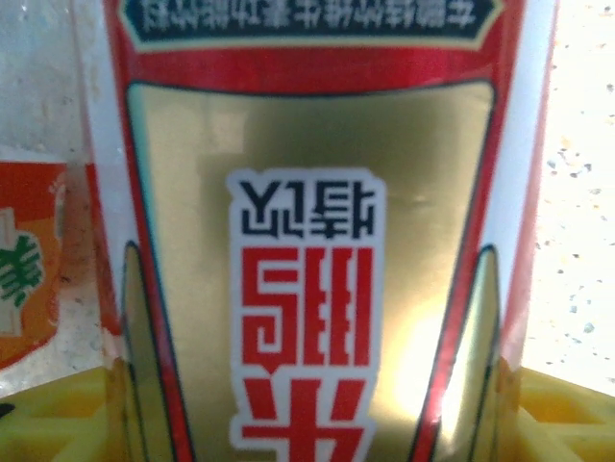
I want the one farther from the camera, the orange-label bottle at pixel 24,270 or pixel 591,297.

pixel 591,297

